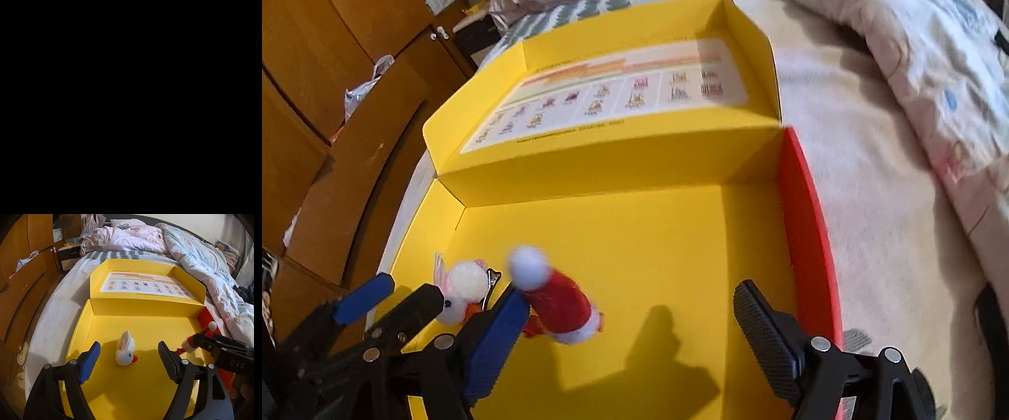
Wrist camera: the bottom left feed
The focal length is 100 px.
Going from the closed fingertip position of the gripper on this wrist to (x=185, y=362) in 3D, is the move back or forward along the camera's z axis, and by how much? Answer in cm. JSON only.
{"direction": "back", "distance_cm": 6.1}

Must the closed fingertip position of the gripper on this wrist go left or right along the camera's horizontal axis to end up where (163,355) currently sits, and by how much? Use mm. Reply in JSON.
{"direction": "right", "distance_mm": 39}

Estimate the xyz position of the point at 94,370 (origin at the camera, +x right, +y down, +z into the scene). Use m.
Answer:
(-0.061, 0.099, 0.157)

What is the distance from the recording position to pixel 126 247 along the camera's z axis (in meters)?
0.562

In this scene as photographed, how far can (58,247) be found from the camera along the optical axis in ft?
2.819

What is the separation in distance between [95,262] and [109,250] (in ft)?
0.782

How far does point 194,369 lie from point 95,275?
0.880 feet

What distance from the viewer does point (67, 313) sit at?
22.8cm

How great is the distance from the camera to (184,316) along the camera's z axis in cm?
25.4

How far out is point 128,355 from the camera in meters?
0.140

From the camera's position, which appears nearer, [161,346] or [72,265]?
[161,346]

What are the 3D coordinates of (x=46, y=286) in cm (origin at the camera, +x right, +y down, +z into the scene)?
(-90.8, -34.2, 78.1)

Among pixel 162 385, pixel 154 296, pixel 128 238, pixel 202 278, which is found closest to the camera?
pixel 162 385

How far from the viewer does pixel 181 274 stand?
1.122ft

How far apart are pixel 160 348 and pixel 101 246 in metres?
0.749

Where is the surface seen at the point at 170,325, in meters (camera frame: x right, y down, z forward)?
(0.109, 0.020, 0.236)

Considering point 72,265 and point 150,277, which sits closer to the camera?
point 150,277

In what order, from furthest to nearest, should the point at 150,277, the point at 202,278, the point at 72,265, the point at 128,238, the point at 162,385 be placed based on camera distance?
the point at 72,265, the point at 128,238, the point at 202,278, the point at 150,277, the point at 162,385

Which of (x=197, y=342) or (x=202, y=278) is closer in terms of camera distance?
(x=197, y=342)

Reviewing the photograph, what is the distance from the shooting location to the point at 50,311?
240 mm

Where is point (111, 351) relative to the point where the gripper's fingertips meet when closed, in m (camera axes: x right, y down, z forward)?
(-0.032, 0.034, 0.055)

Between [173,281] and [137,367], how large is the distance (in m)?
0.337

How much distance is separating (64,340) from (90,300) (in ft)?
0.363

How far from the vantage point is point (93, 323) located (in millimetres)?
232

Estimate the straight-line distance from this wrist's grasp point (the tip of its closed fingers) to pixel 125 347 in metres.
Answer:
0.016

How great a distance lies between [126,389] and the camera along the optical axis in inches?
5.34

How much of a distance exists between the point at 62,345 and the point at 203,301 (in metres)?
0.389
